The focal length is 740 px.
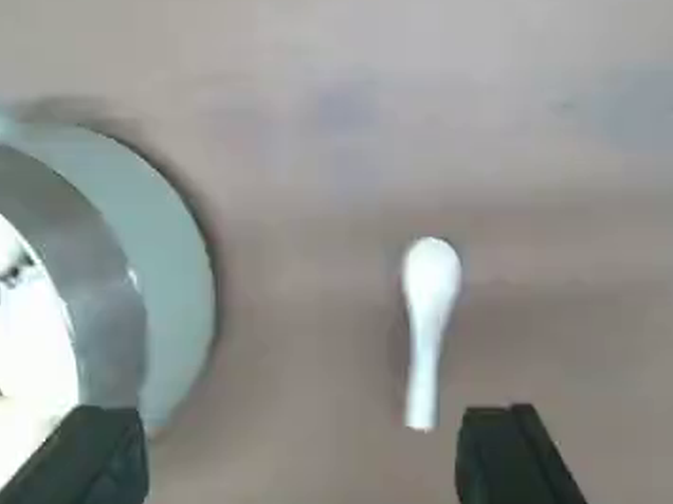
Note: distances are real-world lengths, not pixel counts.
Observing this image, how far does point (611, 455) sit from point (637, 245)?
153 millimetres

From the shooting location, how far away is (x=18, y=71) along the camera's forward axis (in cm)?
53.6

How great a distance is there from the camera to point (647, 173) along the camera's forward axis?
1.601 ft

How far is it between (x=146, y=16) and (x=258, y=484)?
35.8 cm

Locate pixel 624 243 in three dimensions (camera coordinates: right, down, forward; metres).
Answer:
(0.198, -0.006, 0.500)

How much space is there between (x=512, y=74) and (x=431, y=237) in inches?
4.95

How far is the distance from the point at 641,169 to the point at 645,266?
0.067 meters

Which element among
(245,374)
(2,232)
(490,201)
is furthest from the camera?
(245,374)

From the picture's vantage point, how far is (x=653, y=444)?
52.4 centimetres

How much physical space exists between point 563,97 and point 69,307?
337mm

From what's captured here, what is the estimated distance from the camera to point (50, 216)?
0.370m

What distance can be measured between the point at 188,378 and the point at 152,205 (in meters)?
0.122

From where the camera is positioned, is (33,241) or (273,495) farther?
(273,495)

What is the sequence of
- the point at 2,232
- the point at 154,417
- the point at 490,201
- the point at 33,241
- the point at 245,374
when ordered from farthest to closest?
the point at 245,374
the point at 490,201
the point at 154,417
the point at 2,232
the point at 33,241

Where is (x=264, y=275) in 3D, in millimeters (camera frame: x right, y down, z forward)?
(-52, 16, 541)

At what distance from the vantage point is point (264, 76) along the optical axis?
1.678 ft

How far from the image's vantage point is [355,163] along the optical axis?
1.689 ft

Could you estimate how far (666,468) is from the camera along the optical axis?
0.526 metres

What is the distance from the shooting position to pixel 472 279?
51.9 cm

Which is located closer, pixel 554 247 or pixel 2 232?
pixel 2 232

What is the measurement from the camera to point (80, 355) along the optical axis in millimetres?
347

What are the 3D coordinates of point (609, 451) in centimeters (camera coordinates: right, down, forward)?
(19.5, 14.2, 52.9)

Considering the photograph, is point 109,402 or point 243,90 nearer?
point 109,402
